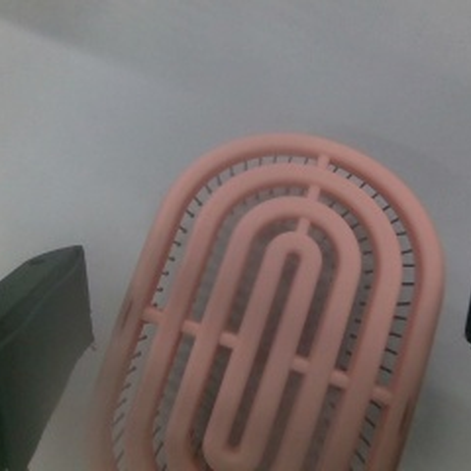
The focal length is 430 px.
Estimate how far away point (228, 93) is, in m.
0.14
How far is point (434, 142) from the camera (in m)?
0.14
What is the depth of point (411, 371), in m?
0.10
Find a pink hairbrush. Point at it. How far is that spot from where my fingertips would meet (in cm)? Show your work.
Where the fingertips would meet: at (272, 259), depth ≈ 11.2 cm
Pink hairbrush: at (269, 348), depth ≈ 10.8 cm
Ahead = object depth − fingertip depth = 10.8 − 11.2 = -0.4 cm
Right of the fingertips ≈ -0.1 cm
Down from the fingertips ≈ 2.2 cm
Total distance = √(ahead² + right² + down²) = √((-0.4)² + (-0.1)² + 2.2²) = 2.2 cm
